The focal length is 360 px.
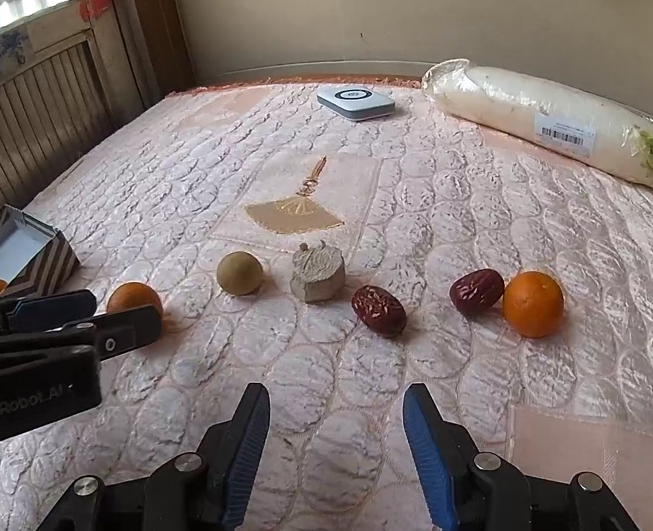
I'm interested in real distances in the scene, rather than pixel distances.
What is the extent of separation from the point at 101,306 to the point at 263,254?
0.380ft

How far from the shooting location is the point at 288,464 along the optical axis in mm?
126

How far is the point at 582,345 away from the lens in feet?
0.475

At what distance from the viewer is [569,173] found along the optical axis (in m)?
0.259

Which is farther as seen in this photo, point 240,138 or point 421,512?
point 240,138

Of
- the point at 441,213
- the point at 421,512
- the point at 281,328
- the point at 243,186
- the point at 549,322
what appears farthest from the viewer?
the point at 243,186

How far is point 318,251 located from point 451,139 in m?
0.206

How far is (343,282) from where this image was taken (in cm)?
18.5

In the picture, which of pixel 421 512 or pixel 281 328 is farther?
pixel 281 328

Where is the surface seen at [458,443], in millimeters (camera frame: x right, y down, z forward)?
(34, 45, 79)

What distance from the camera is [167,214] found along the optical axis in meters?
0.268

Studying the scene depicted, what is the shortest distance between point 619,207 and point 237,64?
0.771 metres

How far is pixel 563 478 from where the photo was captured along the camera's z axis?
3.99 inches

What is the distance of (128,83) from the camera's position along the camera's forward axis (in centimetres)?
61.6

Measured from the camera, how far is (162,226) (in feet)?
0.833

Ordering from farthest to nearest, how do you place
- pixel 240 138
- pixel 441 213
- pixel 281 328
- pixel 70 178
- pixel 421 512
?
pixel 70 178 > pixel 240 138 > pixel 441 213 > pixel 281 328 > pixel 421 512

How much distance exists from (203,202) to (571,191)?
0.989 ft

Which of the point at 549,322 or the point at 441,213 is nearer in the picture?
the point at 549,322

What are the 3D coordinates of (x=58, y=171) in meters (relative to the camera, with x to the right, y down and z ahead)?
(-0.499, -0.192, 0.514)

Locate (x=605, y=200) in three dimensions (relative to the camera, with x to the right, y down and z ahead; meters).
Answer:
(0.231, -0.062, 0.228)

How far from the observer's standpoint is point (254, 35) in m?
0.647

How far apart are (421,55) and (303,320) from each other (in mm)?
625
